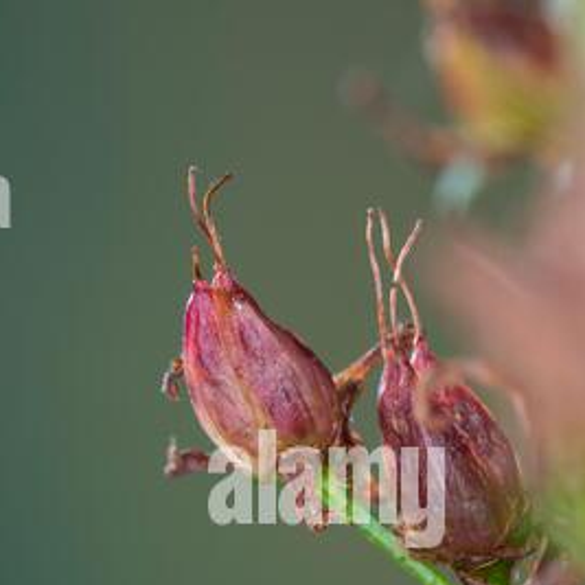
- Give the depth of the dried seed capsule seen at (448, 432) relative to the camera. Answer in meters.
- The dried seed capsule seen at (448, 432) sits about 0.083m away.
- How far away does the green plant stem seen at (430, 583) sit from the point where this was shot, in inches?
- About 3.3in.
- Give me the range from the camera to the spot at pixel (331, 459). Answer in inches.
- I'd estimate 3.4in.
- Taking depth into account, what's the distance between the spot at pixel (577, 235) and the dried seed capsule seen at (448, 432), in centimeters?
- It comes to 1.8cm.
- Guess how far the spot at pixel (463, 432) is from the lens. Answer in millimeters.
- Somewhere near 83mm.
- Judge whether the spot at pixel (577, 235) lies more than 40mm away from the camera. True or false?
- true
